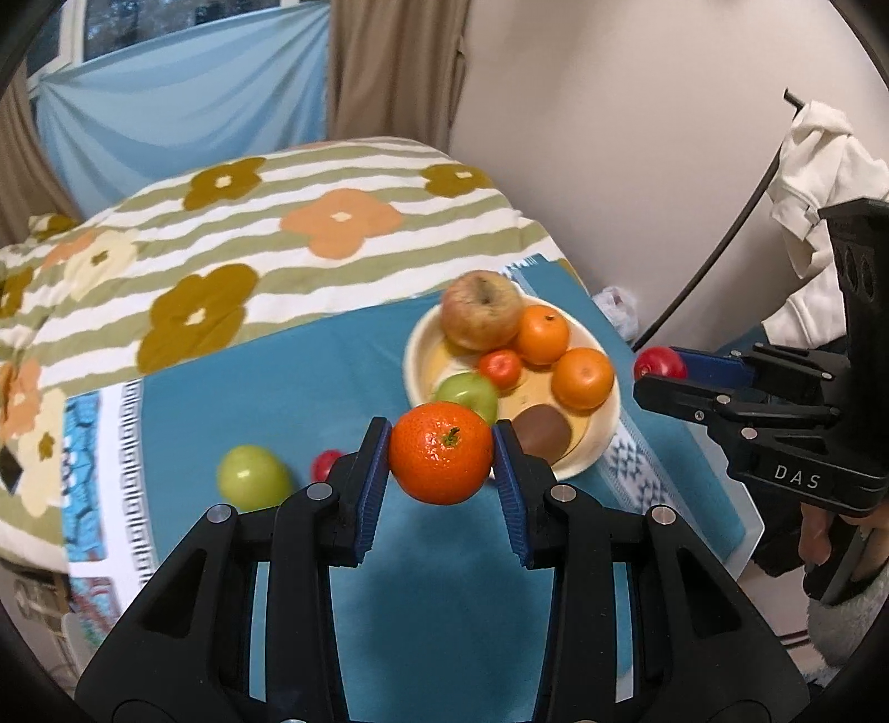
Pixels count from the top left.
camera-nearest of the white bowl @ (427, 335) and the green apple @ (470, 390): The green apple.
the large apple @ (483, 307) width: 0.067 meters.
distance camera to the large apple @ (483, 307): 0.273 meters.
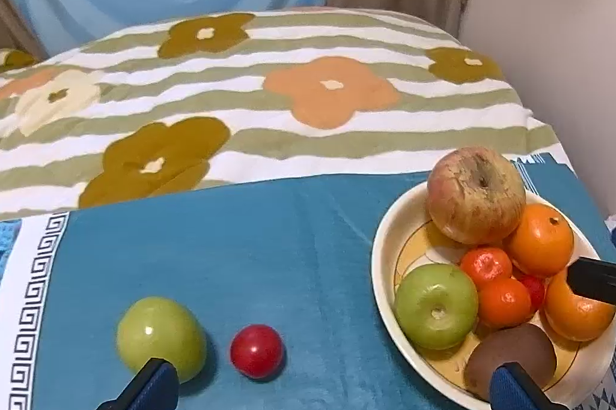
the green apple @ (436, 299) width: 0.049 meters.
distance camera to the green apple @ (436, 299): 0.201 meters.
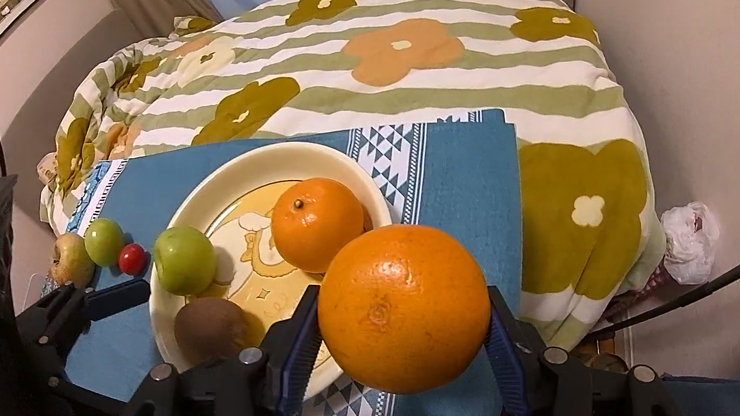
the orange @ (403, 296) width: 0.055 meters.
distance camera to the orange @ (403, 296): 0.087 meters.
